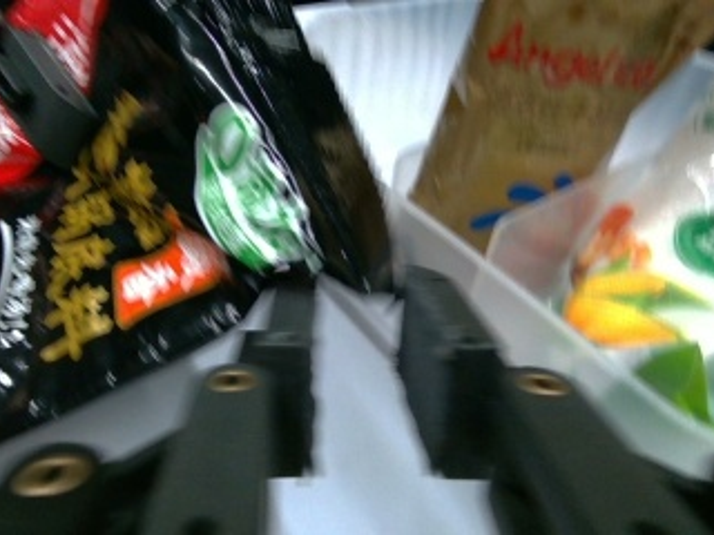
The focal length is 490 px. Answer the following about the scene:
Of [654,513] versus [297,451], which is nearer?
[654,513]

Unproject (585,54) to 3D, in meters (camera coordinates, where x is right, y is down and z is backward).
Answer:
(0.073, -0.068, -0.163)

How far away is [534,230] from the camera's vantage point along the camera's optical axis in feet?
0.60

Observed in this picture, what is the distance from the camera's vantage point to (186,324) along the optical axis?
0.14 m

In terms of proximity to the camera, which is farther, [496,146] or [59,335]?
[496,146]

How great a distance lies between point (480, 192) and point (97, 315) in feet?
0.46

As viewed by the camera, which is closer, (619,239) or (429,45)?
(619,239)

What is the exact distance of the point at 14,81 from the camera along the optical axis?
0.440ft

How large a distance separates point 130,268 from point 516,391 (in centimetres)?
12.1

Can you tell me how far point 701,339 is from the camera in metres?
0.14

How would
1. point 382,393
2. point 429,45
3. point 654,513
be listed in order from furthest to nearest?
point 429,45
point 382,393
point 654,513

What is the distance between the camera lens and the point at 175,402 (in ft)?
0.57

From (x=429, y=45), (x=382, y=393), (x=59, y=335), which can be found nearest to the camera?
(x=59, y=335)

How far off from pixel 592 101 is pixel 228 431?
0.551 feet

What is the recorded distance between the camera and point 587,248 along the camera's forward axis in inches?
7.82

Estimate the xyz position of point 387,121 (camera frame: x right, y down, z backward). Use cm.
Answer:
(1.7, -8.6, -29.0)

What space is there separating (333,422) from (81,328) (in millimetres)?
91

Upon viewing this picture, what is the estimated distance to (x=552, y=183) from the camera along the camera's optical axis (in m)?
0.19

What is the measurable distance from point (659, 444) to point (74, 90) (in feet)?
0.65

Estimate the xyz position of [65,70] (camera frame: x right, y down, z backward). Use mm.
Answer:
(-92, -63, -144)

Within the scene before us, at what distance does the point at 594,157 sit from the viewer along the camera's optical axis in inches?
7.36

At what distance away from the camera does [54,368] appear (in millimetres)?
136

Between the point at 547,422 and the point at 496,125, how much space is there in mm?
132
